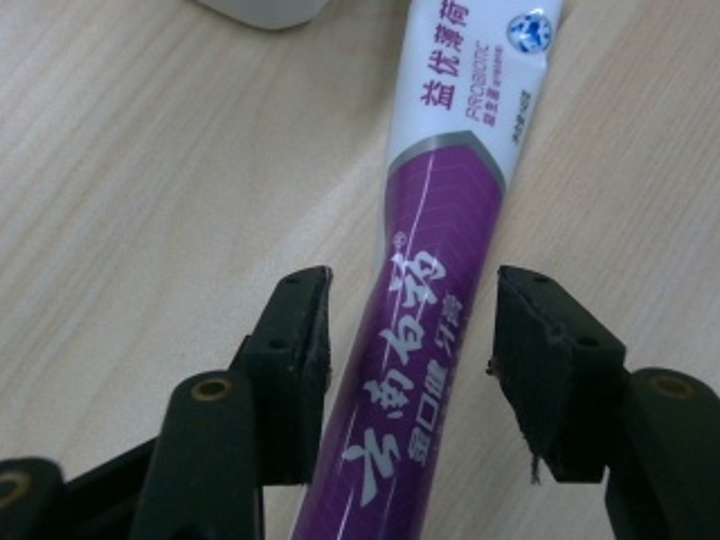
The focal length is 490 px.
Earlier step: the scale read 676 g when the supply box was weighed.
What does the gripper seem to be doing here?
It seems to be getting ready to grasp the tube.
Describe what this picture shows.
A purple and white tube with Chinese writing lies on a light wood-grain surface between the two dark jaws of a gripper, with part of a pale object at the top edge.
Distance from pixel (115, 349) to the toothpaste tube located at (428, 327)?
3.6 inches
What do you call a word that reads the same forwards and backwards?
It is called a palindrome.
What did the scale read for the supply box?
The scale read 676 g.
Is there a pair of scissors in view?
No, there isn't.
